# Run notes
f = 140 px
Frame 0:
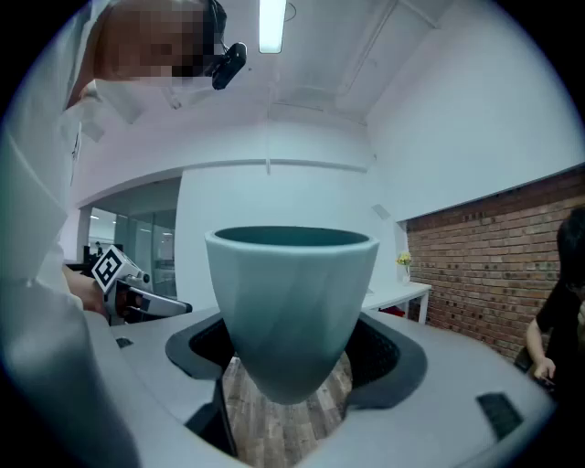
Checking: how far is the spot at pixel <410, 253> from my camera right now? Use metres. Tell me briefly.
The spot at pixel <410, 253> sits about 1.28 meters away.
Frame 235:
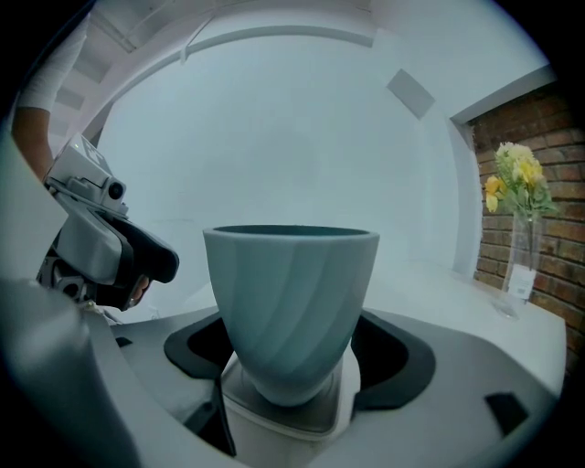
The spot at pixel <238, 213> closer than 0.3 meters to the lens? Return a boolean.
false
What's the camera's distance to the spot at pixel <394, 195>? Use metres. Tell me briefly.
Somewhere near 0.46 meters.
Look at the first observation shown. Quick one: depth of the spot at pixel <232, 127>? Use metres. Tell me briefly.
1.41 meters from the camera.
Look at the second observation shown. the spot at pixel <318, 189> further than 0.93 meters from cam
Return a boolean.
false
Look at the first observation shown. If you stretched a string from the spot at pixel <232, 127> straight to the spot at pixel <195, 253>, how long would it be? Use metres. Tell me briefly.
Close to 1.58 meters.
